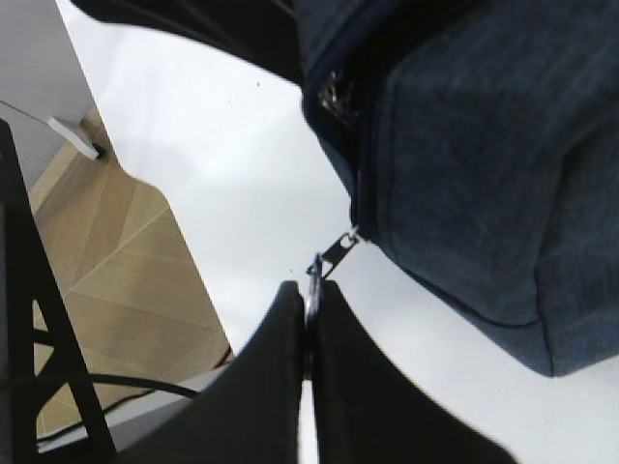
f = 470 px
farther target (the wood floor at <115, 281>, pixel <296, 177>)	wood floor at <115, 281>
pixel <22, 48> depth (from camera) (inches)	57.8
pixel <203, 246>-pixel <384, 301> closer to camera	pixel <384, 301>
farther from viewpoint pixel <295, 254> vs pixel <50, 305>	pixel <50, 305>
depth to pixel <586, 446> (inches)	8.0
